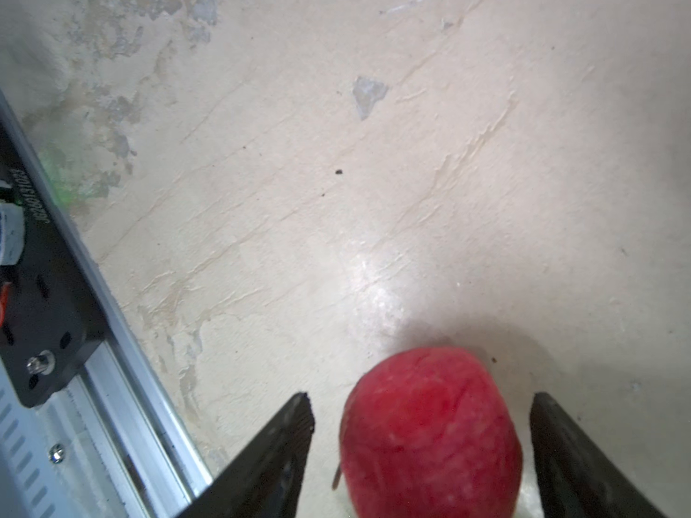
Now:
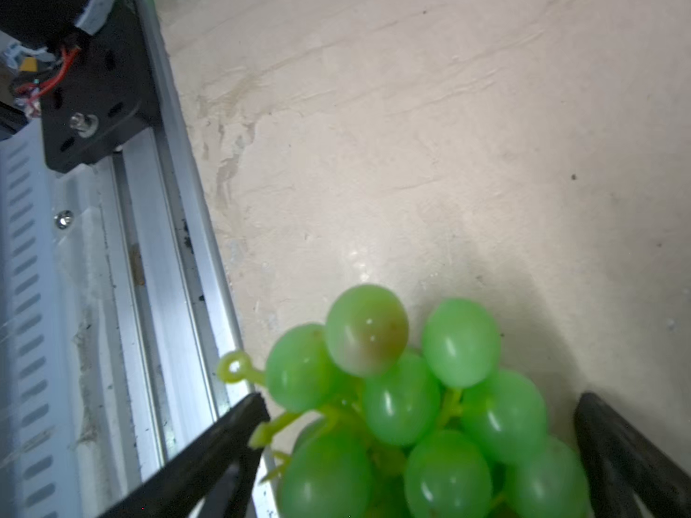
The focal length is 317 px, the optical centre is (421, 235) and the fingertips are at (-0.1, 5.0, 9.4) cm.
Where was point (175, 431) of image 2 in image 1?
out of view
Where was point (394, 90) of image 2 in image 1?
[316, 284]
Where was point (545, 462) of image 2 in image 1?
out of view
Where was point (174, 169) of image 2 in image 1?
[140, 382]
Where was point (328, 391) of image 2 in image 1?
out of view
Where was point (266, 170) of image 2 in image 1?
[222, 378]
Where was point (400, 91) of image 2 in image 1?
[321, 284]
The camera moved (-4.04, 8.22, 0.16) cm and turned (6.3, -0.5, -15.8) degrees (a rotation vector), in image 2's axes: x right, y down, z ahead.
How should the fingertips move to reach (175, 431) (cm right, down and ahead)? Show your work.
In image 1: out of view, so can't triangulate
Depth ~ 13.3 cm
Right of the camera ~ -10.3 cm
Down from the camera ~ 7.7 cm
From the fingertips = (right, down, depth) - fingertips = (-10.3, 7.7, 13.3) - (-0.1, 5.0, 9.4) = (-10.2, 2.7, 3.9) cm
Would closing now pinch that exact spot? no
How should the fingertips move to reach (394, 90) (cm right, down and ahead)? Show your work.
In image 1: (316, 284)
Lens distortion: small
With the camera's turn undone = (316, 284) rotated by (-6.3, 0.5, 15.8) degrees = (303, 289)
Parallax in y = 289 - 90 = 199 px
Pixels from centre = 289 - 235 = 54 px
Depth = (focal length * move down - pixels from centre * move ahead) / parallax = (317 * 8.22 - 54 * 0.16) / 199 = (2605.74 - 8.64) / 199 = 2597.1 / 199 = 13.1 cm
Right of the camera ~ -1.1 cm
Down from the camera ~ -5.6 cm
From the fingertips = (right, down, depth) - fingertips = (-1.1, -5.6, 13.1) - (-0.1, 5.0, 9.4) = (-1.0, -10.6, 3.7) cm
Would closing now pinch that exact spot? no
